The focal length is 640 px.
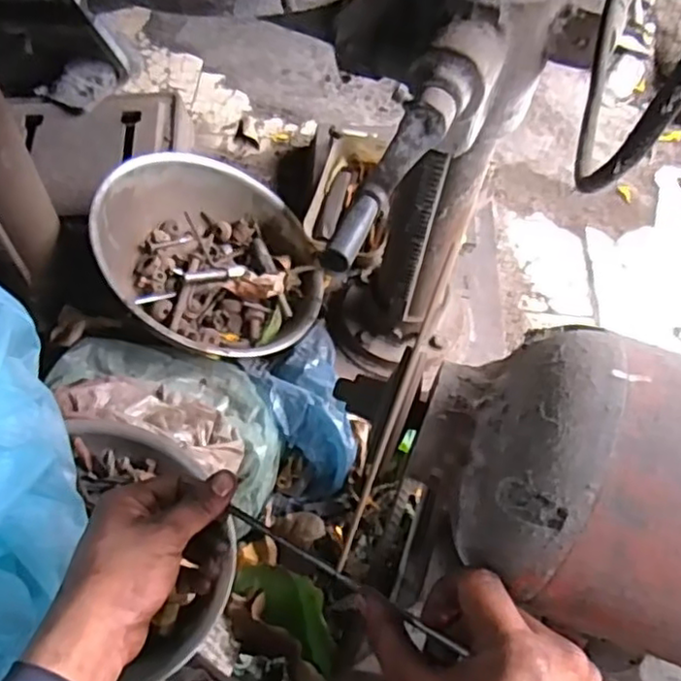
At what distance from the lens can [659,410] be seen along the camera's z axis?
29.1 centimetres

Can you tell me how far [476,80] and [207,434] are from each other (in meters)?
0.41

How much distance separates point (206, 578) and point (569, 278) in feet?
2.33

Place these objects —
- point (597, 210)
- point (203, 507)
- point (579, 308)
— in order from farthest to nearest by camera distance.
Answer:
1. point (597, 210)
2. point (579, 308)
3. point (203, 507)

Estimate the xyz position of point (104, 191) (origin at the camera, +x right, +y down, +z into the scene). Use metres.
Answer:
(-0.272, -0.167, 0.724)

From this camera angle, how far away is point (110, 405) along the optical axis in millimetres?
629

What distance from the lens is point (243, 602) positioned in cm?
59.8

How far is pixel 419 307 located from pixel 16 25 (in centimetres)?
71.4

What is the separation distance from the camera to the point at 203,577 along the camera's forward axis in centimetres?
38.9

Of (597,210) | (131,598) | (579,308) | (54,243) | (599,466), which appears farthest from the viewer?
(597,210)

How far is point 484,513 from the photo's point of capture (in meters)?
0.31

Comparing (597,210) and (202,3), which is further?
(597,210)

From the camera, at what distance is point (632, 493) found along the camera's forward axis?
279mm

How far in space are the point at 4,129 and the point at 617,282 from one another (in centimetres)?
78.7

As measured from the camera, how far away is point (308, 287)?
0.82 m

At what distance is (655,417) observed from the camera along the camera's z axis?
289 mm

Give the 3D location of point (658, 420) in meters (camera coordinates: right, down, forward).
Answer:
(0.134, 0.036, 0.288)

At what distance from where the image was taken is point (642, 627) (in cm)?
29.2

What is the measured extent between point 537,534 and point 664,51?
3.822 ft

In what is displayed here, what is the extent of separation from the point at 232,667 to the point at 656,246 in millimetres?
810

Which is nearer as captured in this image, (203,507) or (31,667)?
(31,667)

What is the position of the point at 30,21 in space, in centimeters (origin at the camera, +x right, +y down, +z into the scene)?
(-45.0, -45.5, 92.2)
